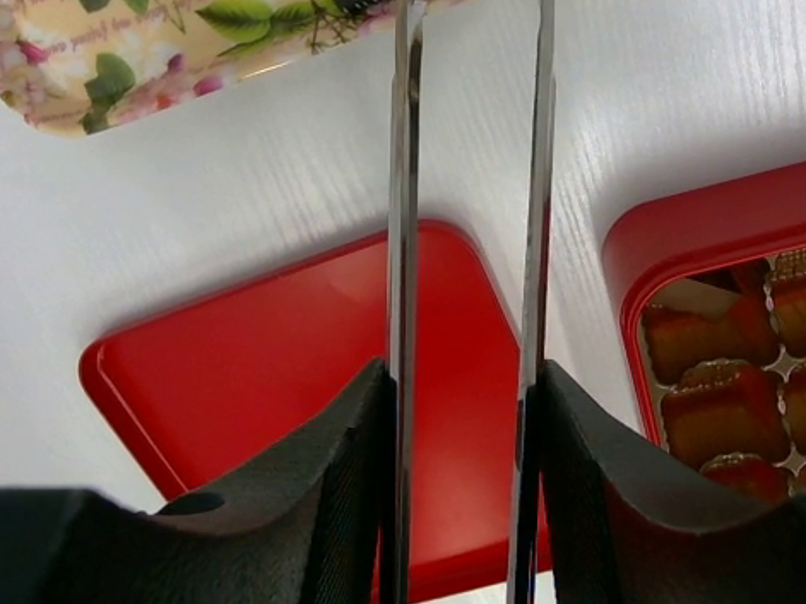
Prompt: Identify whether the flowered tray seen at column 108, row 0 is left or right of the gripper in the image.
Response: left

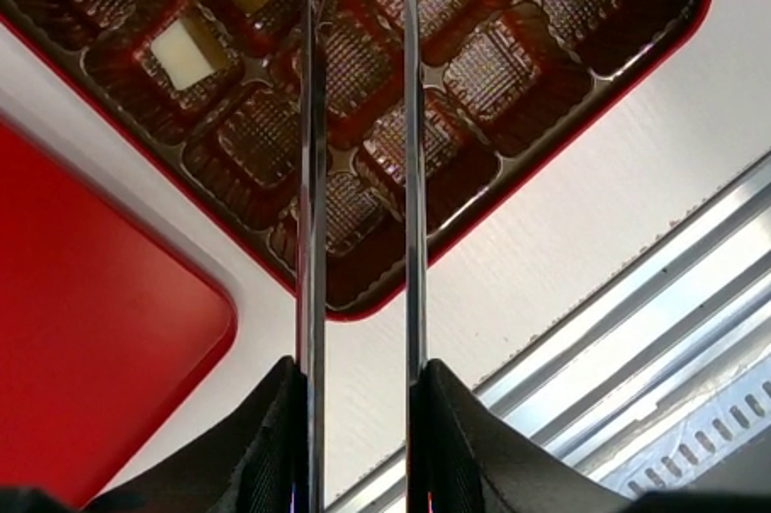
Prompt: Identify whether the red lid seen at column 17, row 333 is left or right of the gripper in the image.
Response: left

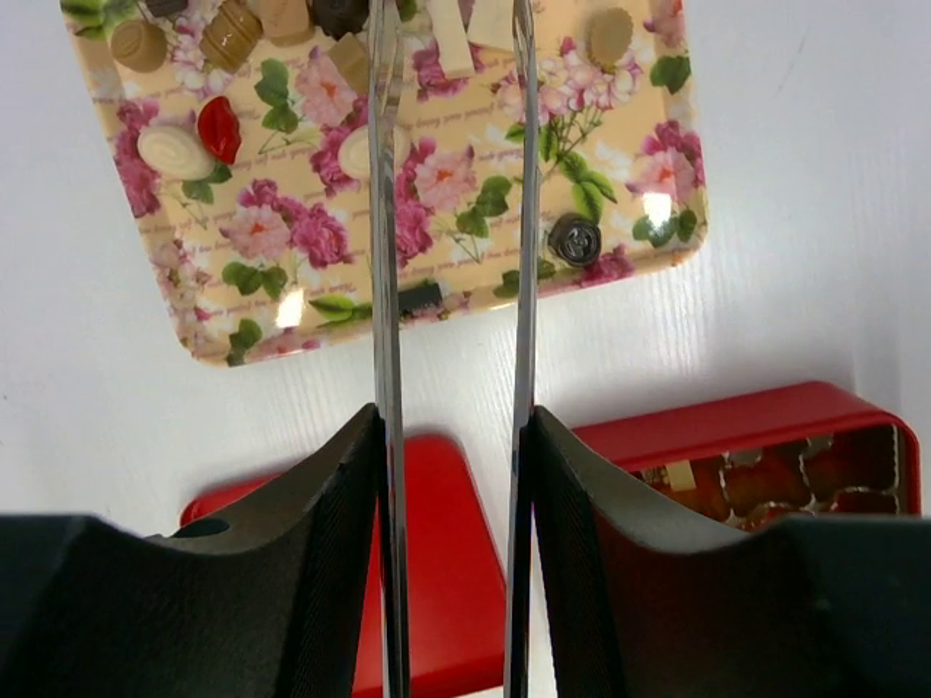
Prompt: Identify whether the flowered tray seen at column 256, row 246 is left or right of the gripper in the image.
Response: left

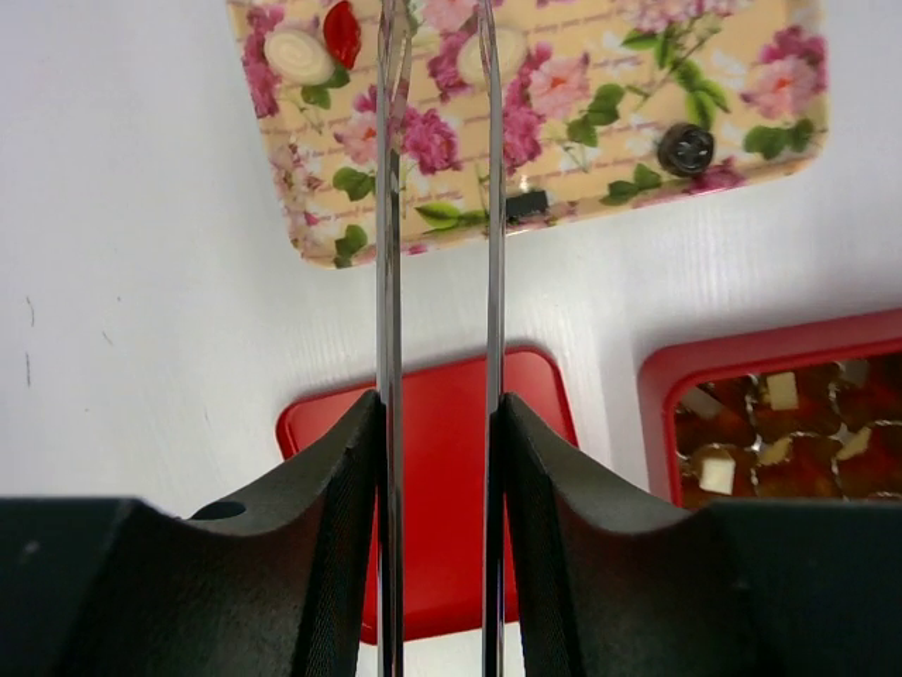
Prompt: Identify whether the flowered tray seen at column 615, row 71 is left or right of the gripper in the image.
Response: right

